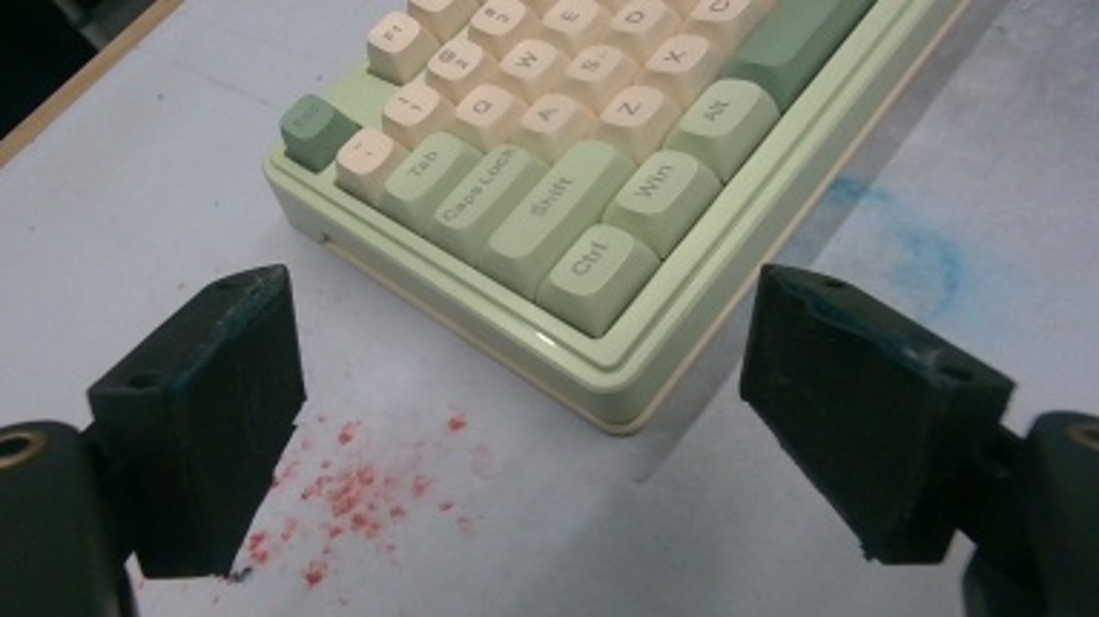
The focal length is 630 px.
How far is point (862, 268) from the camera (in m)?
0.140
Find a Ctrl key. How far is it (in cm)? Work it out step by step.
Location: (595, 271)
Endpoints: (566, 317), (627, 237)
Apparent span = sqrt((627 - 566)^2 + (317 - 237)^2) = 101 px
True span: about 2.1 cm
Distance = focal length * true span / apparent span = 630 * 2.1 / 101 = 13.1 cm
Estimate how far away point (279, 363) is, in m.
0.096
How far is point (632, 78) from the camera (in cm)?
15.9
